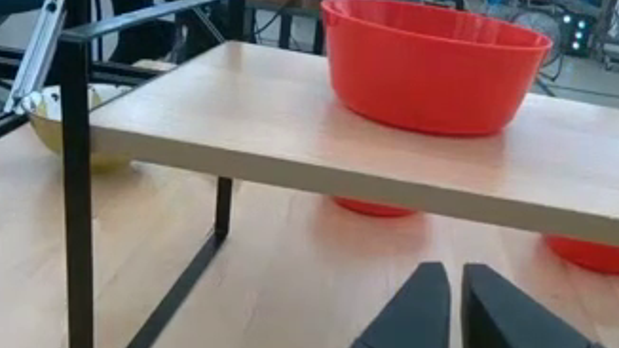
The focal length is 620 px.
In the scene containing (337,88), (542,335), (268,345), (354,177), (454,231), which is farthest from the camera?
(454,231)

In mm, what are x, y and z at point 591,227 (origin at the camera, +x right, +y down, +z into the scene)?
(112, 21, 231)

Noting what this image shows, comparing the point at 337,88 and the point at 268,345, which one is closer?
the point at 337,88

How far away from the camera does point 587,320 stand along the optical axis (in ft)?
1.394

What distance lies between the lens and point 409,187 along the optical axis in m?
0.240

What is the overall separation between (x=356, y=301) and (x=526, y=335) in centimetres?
35.2

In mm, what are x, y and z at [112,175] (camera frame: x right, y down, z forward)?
(-171, 3, 575)

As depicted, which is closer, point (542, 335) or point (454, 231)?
point (542, 335)

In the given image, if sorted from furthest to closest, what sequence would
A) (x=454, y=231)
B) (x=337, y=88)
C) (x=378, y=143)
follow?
(x=454, y=231)
(x=337, y=88)
(x=378, y=143)

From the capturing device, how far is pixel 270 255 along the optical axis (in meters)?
0.467

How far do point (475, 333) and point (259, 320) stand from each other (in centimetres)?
31.5

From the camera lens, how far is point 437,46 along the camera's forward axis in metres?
0.271

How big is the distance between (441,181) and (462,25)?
164 millimetres

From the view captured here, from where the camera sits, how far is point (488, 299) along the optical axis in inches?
3.36

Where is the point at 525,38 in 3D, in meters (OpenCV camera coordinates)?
(0.122, -0.076, 0.338)

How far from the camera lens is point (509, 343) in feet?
0.241

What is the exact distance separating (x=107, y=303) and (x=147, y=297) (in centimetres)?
2.3

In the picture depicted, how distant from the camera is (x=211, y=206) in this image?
536 mm

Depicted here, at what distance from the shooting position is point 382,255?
48.3cm

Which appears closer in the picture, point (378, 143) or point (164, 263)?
point (378, 143)

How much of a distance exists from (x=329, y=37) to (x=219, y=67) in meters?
0.079

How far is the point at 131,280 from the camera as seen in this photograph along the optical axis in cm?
41.9

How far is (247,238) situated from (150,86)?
20.1 cm
